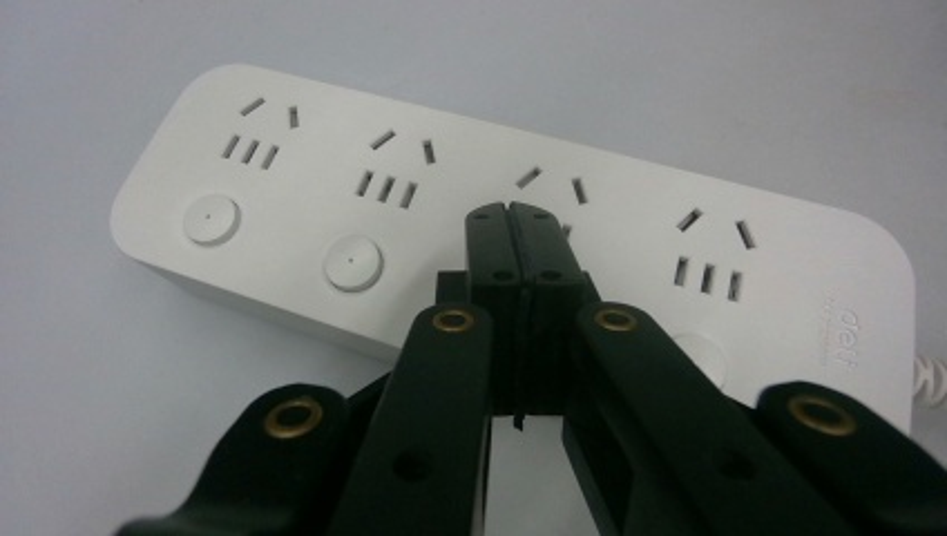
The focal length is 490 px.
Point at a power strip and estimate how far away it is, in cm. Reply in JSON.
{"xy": [307, 184], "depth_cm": 13.2}
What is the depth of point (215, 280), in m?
0.124
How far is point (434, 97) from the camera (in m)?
0.177
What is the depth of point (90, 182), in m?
0.173
